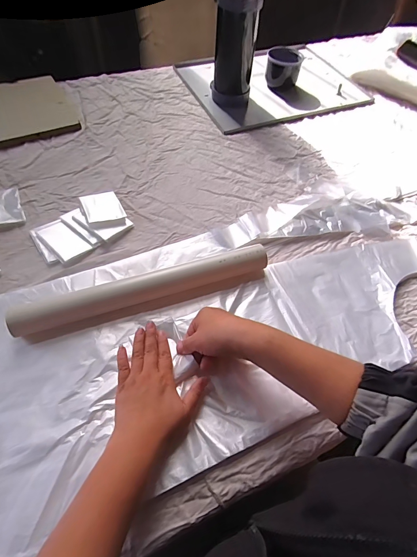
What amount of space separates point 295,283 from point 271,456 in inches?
9.57

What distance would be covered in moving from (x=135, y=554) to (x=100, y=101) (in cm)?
84.2

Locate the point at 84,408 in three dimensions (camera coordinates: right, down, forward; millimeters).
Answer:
(-146, 154, 383)

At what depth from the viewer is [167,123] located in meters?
0.736

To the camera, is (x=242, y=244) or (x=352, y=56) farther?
(x=352, y=56)

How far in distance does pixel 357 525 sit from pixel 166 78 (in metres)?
0.962

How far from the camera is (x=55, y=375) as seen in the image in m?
0.403

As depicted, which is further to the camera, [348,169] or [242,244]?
[348,169]

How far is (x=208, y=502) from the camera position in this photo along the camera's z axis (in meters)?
0.350

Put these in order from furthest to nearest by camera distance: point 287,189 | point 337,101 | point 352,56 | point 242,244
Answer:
1. point 352,56
2. point 337,101
3. point 287,189
4. point 242,244

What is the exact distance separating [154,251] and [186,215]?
0.343 ft

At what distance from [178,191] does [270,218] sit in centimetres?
18.4

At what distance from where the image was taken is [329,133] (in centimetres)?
73.8

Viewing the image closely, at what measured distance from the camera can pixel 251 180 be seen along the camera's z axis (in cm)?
64.2

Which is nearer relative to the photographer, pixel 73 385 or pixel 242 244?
pixel 73 385

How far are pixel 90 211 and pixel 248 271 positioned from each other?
11.20 inches

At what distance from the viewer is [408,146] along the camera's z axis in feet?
2.369

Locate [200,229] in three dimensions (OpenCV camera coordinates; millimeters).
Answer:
(-13, -84, 561)

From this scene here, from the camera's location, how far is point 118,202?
572 mm

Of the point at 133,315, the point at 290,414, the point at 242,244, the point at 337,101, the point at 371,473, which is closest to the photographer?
the point at 371,473

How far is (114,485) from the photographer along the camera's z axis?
28.9 centimetres

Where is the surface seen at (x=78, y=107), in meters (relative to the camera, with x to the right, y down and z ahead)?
(-0.298, -0.392, 0.742)

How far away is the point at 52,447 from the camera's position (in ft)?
1.181
